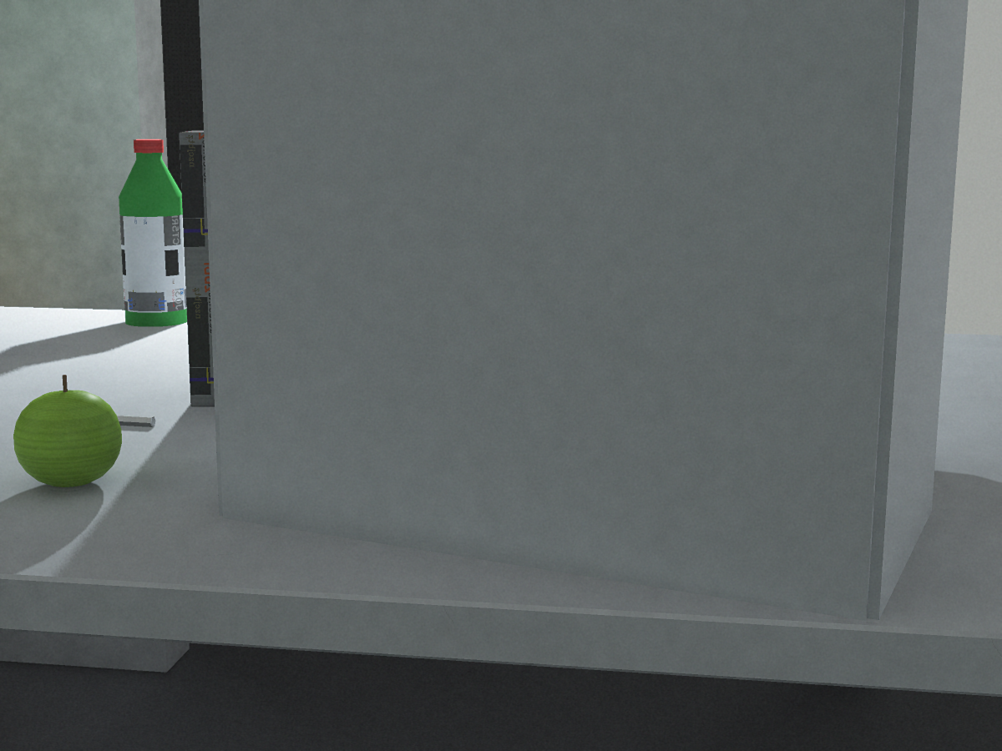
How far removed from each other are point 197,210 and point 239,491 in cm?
32.4

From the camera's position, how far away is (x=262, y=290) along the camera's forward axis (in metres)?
0.705

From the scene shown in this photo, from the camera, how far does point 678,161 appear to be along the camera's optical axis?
0.597 metres

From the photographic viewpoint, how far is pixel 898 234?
1.858ft

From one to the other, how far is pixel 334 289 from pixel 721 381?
0.684ft

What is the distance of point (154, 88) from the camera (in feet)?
8.063

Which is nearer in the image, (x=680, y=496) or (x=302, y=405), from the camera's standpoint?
(x=680, y=496)

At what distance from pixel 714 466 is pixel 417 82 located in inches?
9.17

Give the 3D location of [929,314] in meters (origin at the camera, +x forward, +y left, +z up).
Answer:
(0.673, -0.217, 0.031)

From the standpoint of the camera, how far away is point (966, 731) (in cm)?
238.6

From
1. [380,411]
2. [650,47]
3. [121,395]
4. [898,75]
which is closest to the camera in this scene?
[898,75]

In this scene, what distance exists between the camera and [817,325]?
584mm

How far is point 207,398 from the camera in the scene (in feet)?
3.335

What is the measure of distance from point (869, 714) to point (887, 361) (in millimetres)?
2041

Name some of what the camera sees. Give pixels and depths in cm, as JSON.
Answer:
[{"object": "bottle", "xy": [152, 241], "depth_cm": 136.7}]

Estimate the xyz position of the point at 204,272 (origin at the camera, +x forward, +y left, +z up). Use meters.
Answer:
(0.997, 0.223, 0.077)

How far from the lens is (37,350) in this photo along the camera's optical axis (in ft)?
4.089

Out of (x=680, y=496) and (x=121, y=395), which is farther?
(x=121, y=395)
